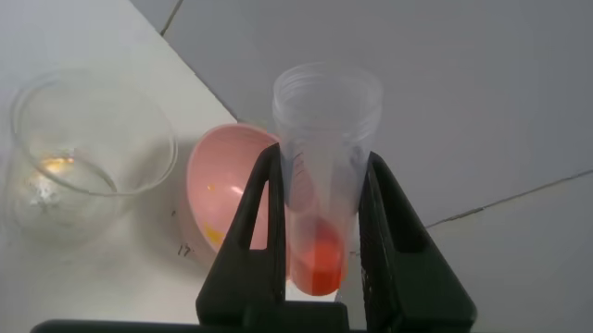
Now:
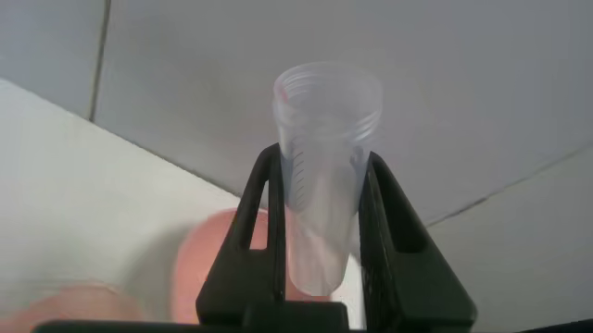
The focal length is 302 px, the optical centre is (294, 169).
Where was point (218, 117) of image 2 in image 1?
[269, 59]
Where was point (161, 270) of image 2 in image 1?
[174, 168]
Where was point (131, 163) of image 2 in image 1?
[179, 80]
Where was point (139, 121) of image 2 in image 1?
[200, 47]
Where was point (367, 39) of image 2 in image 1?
[416, 15]
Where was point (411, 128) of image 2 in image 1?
[432, 112]
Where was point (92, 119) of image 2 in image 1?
[162, 33]
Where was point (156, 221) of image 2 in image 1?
[183, 130]
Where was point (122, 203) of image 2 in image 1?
[162, 104]
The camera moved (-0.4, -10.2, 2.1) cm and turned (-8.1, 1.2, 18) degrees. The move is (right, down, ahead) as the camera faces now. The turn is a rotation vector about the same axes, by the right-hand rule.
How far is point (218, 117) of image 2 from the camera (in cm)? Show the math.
In image 1: (269, 59)
Lens distortion: small
Corrected for the turn = (269, 59) rotated by (8.1, -1.2, -18) degrees = (219, 23)
Shift in y = 23 - 117 = -94 px
Pixels from centre = 23 - 169 = -146 px
Depth = (focal length * move down - pixels from centre * move ahead) / shift = (302 * (-10.2) - (-146) * 2.1) / (-94) = (-3080.4 - (-306.6)) / (-94) = -2773.8 / (-94) = 29.5 cm
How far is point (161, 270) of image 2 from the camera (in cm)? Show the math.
In image 1: (174, 168)
Lens distortion: small
Corrected for the turn = (174, 168) rotated by (8.1, -1.2, -18) degrees = (165, 164)
Shift in y = 164 - 270 = -106 px
Pixels from centre = 164 - 169 = -5 px
Depth = (focal length * move down - pixels from centre * move ahead) / shift = (302 * (-10.2) - (-5) * 2.1) / (-106) = (-3080.4 - (-10.5)) / (-106) = -3069.9 / (-106) = 29.0 cm
